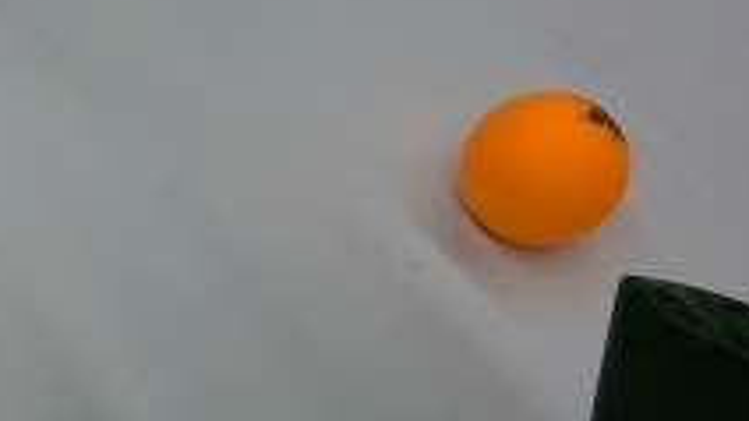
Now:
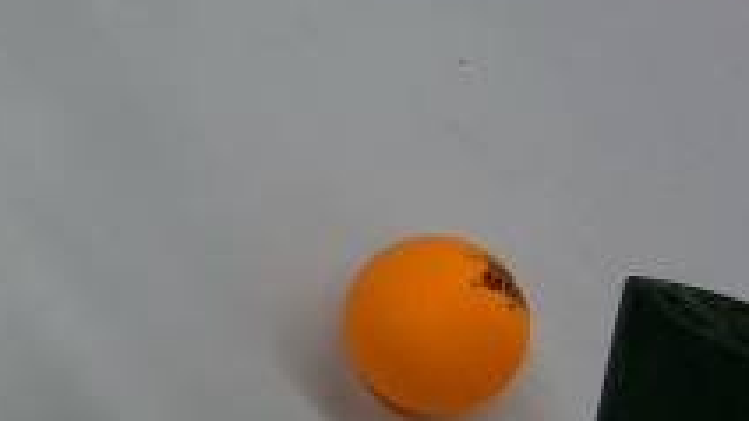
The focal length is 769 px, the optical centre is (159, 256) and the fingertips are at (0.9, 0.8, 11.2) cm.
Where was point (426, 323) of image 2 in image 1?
[537, 156]
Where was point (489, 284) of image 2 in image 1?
[594, 119]
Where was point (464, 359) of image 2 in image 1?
[572, 181]
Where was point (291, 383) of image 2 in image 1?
[413, 227]
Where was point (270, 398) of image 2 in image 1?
[395, 236]
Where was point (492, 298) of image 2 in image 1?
[597, 130]
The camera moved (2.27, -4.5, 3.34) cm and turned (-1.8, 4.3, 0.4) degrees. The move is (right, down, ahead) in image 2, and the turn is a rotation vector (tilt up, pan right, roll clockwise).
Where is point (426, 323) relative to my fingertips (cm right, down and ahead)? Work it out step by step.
Same point in image 1: (537, 156)
Lens distortion: small
Corrected for the turn = (537, 156) rotated by (1.8, -4.3, -0.4) degrees = (469, 133)
Parallax in y = 133 - 323 = -190 px
Pixels from centre = 133 - 256 = -123 px
Depth = (focal length × move down - pixels from centre × move ahead) / parallax = (769 × (-4.5) - (-123) × 3.34) / (-190) = (-3460.5 - (-410.82)) / (-190) = -3049.68 / (-190) = 16.1 cm
Right of the camera = (x - centre x) × depth / focal length = (426 - 159) × 16.1 / 769 = 5.6 cm
Down from the camera = (y - centre y) × depth / focal length = (323 - 256) × 16.1 / 769 = 1.4 cm
From the fingertips = (right, down, depth) - fingertips = (5.6, 1.4, 16.1) - (0.9, 0.8, 11.2) = (4.7, 0.6, 4.9) cm
Between the fingers? no
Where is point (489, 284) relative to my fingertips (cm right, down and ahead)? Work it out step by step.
Same point in image 1: (594, 119)
Lens distortion: small
Corrected for the turn = (594, 119) rotated by (1.8, -4.3, -0.4) degrees = (522, 97)
Parallax in y = 97 - 284 = -187 px
Pixels from centre = 97 - 256 = -159 px
Depth = (focal length × move down - pixels from centre × move ahead) / parallax = (769 × (-4.5) - (-159) × 3.34) / (-187) = (-3460.5 - (-531.06)) / (-187) = -2929.44 / (-187) = 15.7 cm
Right of the camera = (x - centre x) × depth / focal length = (489 - 159) × 15.7 / 769 = 6.7 cm
Down from the camera = (y - centre y) × depth / focal length = (284 - 256) × 15.7 / 769 = 0.6 cm
From the fingertips = (right, down, depth) - fingertips = (6.7, 0.6, 15.7) - (0.9, 0.8, 11.2) = (5.8, -0.2, 4.5) cm
Between the fingers? no
